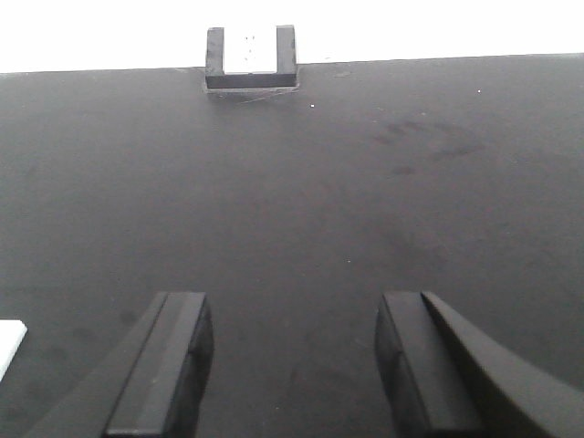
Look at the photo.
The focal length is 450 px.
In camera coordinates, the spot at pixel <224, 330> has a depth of 38.9 cm.
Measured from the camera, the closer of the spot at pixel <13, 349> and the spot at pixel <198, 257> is the spot at pixel <13, 349>.
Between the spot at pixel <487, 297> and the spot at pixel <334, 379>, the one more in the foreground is the spot at pixel <334, 379>.
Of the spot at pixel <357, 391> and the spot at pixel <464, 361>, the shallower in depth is the spot at pixel <464, 361>.
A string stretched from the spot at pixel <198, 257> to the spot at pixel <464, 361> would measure 38.9 cm.
